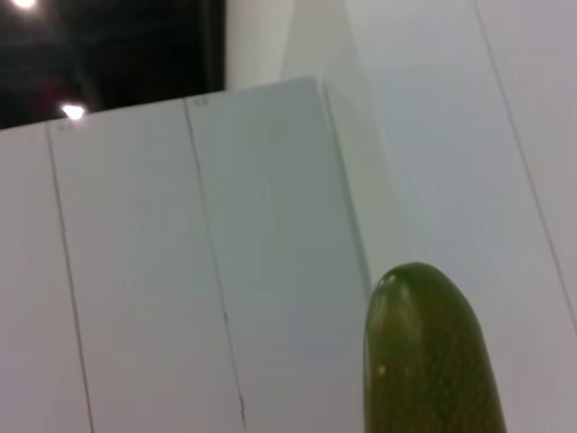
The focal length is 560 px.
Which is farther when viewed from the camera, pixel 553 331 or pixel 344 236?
pixel 344 236

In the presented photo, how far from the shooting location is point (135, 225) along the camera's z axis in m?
1.418

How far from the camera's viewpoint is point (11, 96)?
4.109 meters

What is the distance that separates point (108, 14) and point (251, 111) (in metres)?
2.668

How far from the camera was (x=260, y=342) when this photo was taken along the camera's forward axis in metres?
1.372

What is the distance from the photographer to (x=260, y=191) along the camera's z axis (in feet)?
4.711

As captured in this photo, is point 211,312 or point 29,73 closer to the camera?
point 211,312

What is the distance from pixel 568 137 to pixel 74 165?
3.937 ft

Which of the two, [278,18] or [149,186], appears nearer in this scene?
[149,186]

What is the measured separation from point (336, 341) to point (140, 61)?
3195 millimetres

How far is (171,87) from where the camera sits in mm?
4227

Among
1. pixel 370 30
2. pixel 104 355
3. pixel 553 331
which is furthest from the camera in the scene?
pixel 104 355

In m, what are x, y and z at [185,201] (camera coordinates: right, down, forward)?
(-0.264, -0.038, 1.430)

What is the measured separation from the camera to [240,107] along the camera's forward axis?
1472mm

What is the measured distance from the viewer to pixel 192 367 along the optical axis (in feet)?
4.459

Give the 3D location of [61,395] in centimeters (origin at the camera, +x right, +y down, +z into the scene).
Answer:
(-53.9, 42.6, 134.3)

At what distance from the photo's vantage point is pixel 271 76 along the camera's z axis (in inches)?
79.78

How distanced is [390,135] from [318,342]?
0.600 meters

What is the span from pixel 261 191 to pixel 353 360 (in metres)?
0.480

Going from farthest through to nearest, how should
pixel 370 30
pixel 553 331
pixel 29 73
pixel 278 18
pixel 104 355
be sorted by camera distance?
pixel 29 73, pixel 278 18, pixel 104 355, pixel 370 30, pixel 553 331

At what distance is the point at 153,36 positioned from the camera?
3848mm

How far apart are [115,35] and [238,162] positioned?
2790 millimetres

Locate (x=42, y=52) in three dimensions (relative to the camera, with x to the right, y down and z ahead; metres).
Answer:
(-1.664, -1.115, 3.855)
